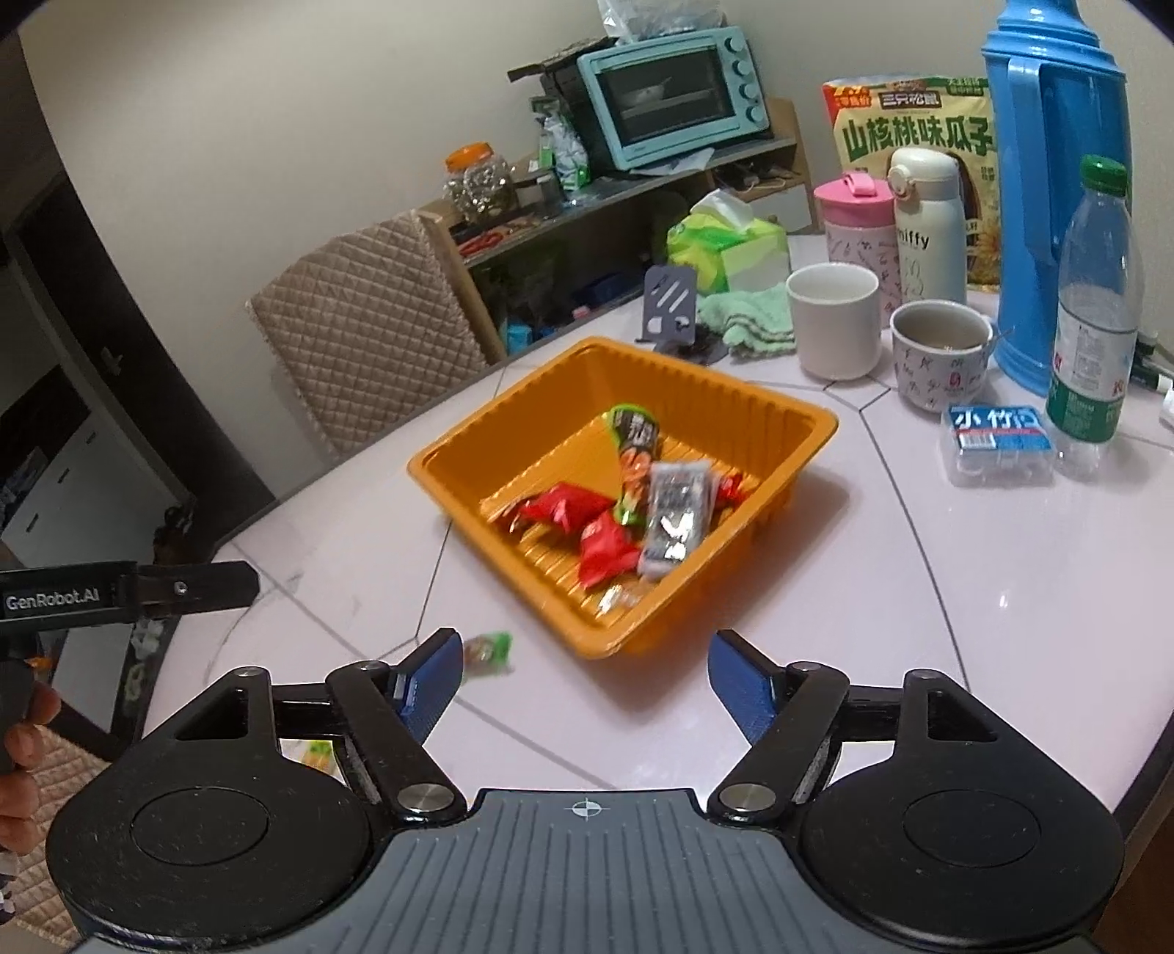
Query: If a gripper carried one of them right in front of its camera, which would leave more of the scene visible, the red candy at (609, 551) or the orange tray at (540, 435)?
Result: the red candy
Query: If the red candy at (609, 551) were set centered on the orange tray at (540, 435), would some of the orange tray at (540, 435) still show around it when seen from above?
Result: yes
